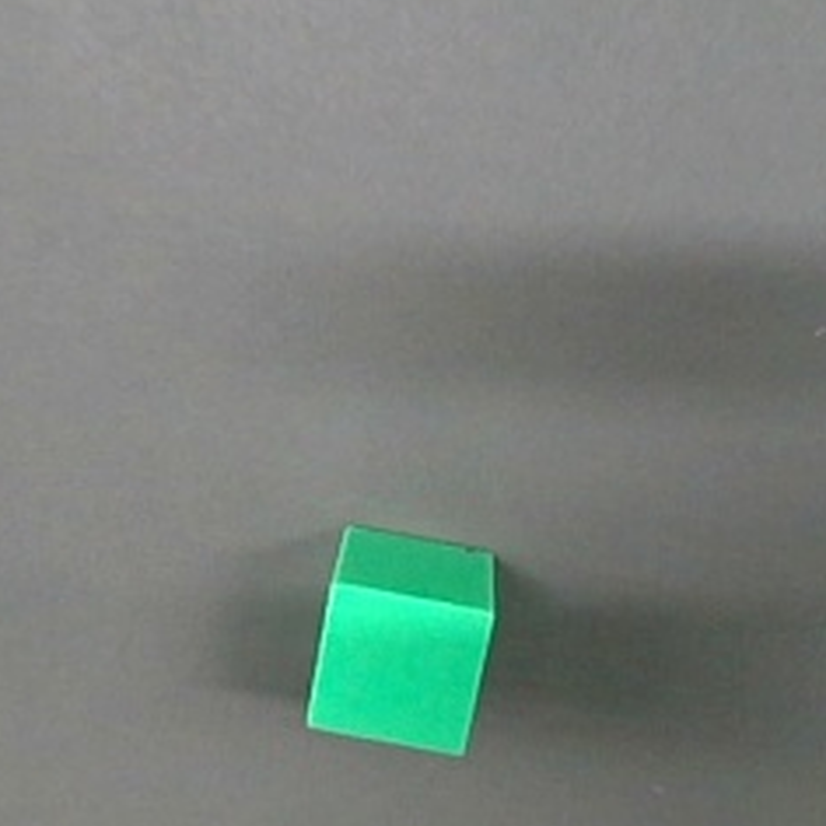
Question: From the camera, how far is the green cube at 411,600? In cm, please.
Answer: 27.9 centimeters

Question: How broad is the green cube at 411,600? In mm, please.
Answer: 34 millimeters

